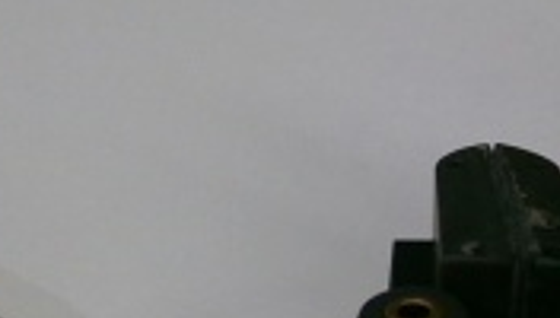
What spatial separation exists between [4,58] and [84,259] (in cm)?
11.1

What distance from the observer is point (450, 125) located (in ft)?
0.809

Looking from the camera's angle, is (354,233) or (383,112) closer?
(354,233)

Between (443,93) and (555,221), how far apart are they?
17.8 centimetres

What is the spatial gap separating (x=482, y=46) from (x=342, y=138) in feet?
0.232

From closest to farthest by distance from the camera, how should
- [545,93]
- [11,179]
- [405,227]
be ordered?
[405,227] < [545,93] < [11,179]

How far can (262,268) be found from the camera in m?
0.226

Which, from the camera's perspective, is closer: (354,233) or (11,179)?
(354,233)

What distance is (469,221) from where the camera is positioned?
8.6 centimetres

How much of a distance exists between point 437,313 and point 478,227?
1.7cm

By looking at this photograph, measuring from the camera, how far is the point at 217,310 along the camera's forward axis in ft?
0.722

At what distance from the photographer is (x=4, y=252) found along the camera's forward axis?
9.79 inches

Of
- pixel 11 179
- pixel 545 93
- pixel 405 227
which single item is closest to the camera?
pixel 405 227

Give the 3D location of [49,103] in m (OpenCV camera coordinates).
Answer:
(-0.086, -0.022, 0.289)

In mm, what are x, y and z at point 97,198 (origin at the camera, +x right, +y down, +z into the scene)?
(-61, 14, 256)

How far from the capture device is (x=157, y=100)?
0.280m

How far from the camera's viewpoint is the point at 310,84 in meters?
0.271

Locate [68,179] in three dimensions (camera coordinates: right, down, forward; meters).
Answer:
(-0.072, 0.007, 0.263)

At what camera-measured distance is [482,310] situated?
7.8 cm

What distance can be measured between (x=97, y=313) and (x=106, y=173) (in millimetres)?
54

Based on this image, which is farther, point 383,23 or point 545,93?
point 383,23

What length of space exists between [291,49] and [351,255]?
100mm

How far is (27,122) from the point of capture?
28.4cm
